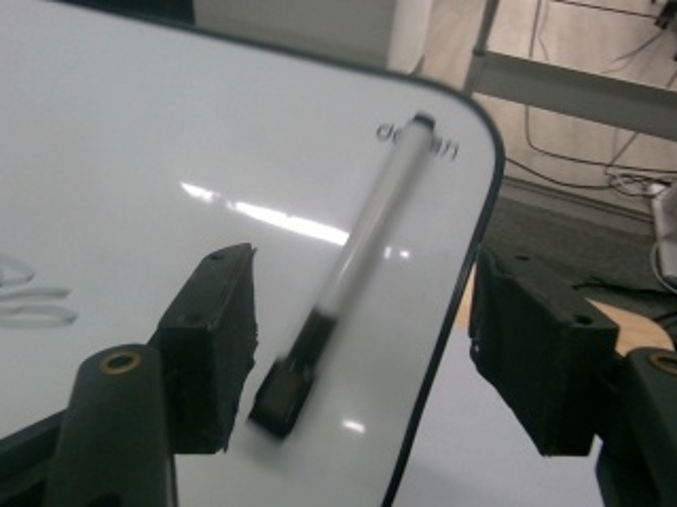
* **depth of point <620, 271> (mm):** 1357
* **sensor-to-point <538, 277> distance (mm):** 84
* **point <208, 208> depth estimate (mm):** 179
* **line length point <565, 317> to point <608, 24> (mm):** 2921
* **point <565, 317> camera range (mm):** 72
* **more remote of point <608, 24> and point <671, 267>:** point <608, 24>
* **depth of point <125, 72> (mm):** 192
